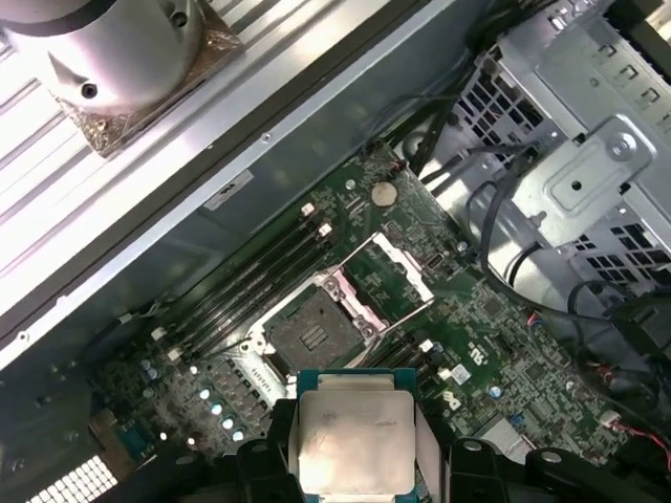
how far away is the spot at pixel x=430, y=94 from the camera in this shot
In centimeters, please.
34.0 cm
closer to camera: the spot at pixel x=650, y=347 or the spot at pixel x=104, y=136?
the spot at pixel x=650, y=347
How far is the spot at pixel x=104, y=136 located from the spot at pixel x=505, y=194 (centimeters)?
32.6 cm
